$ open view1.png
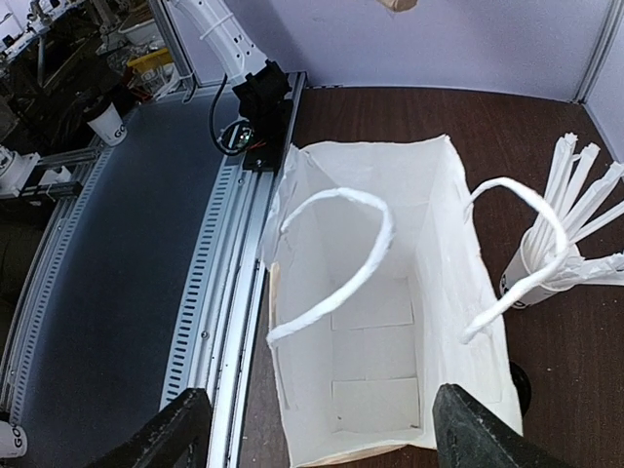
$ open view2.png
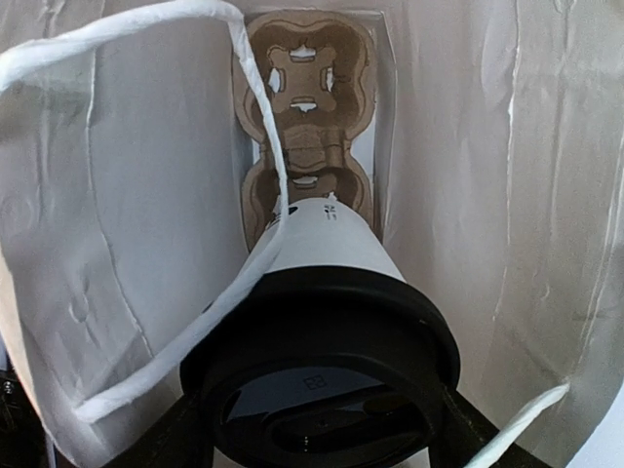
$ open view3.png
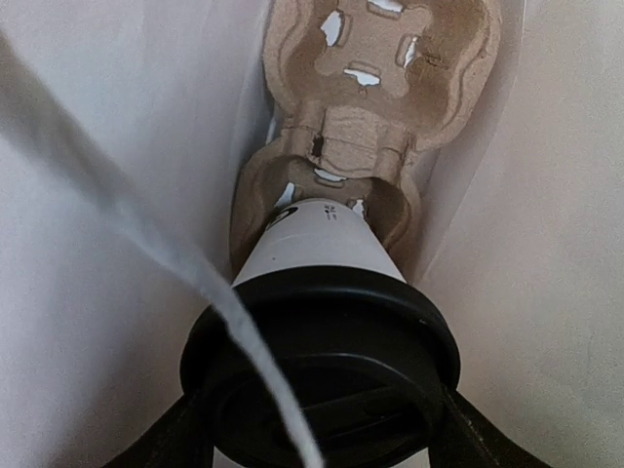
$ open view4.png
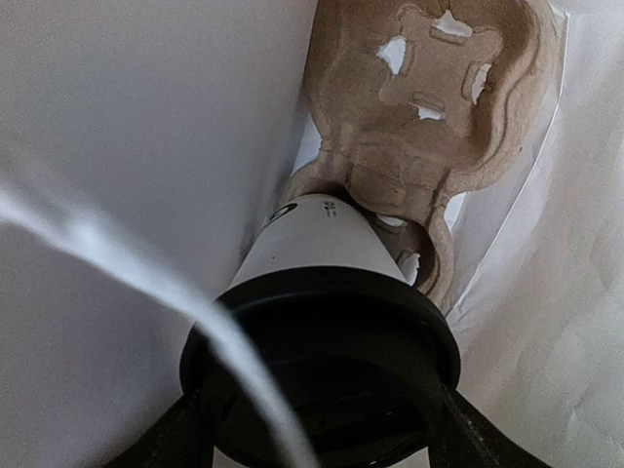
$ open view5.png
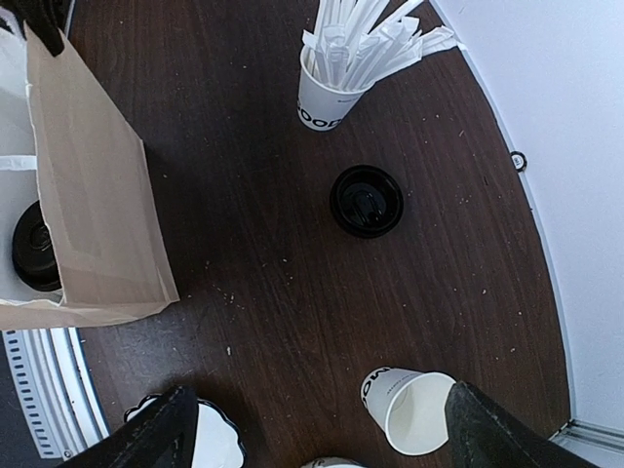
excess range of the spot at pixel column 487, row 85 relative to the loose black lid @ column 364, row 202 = 13.0cm
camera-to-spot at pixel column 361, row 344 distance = 38.6cm
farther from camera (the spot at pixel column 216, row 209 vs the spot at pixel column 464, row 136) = the spot at pixel column 464, row 136
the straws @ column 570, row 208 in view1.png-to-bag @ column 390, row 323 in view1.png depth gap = 12.5cm
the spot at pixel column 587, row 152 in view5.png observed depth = 38.3cm
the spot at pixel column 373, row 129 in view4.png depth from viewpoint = 15.8cm
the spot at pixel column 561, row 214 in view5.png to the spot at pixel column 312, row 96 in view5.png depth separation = 11.0cm
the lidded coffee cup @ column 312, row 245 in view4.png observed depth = 10.7cm
